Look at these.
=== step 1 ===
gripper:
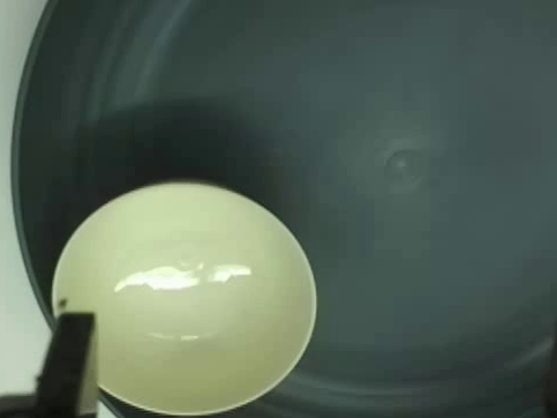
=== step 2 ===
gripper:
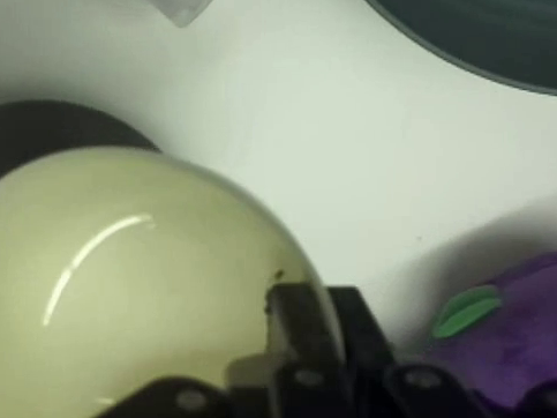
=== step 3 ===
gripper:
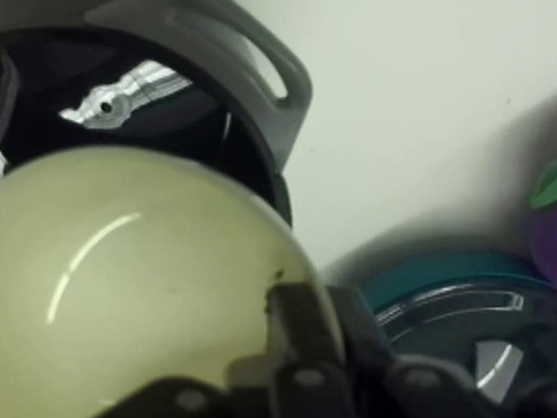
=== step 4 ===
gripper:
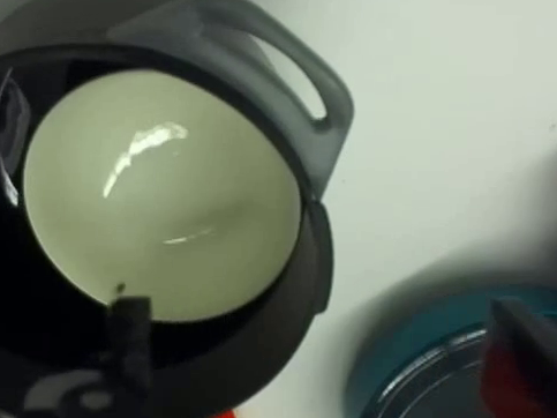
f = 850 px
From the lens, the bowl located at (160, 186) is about 26.3 centimeters away.
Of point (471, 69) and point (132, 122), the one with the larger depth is point (471, 69).
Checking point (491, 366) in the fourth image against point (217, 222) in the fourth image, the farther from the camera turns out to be point (217, 222) in the fourth image.
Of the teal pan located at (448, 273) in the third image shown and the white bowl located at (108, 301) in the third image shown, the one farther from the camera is the teal pan.
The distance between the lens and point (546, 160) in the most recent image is 31.0 centimeters.
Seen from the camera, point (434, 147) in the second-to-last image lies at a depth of 32.7 centimeters.
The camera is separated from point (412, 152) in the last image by 30.2 centimeters.
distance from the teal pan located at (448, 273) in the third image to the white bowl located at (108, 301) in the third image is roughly 20.2 centimeters
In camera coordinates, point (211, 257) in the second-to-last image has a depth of 15.2 centimeters.
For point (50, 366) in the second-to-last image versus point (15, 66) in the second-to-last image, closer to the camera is point (50, 366) in the second-to-last image.
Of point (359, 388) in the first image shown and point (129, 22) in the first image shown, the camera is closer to point (129, 22) in the first image shown.
